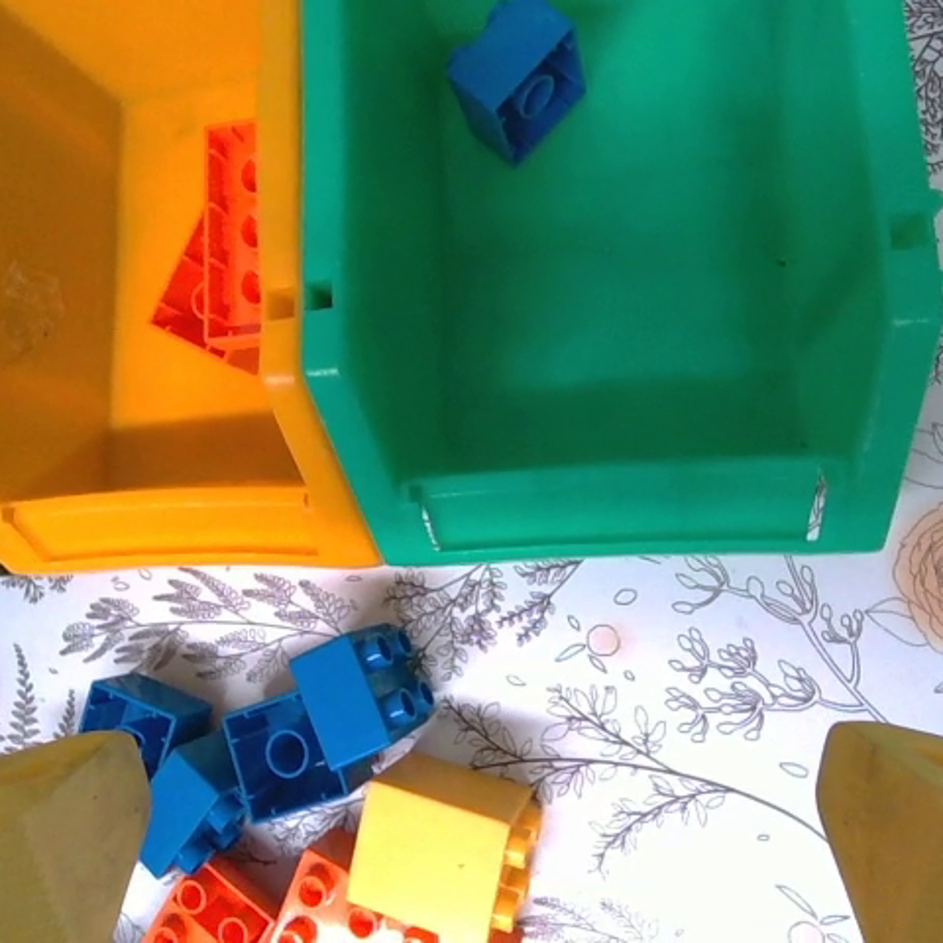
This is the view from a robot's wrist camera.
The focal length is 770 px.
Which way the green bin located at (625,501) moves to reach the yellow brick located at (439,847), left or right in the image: left.
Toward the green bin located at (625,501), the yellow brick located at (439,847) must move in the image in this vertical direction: up.
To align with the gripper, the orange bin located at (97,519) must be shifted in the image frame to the right.
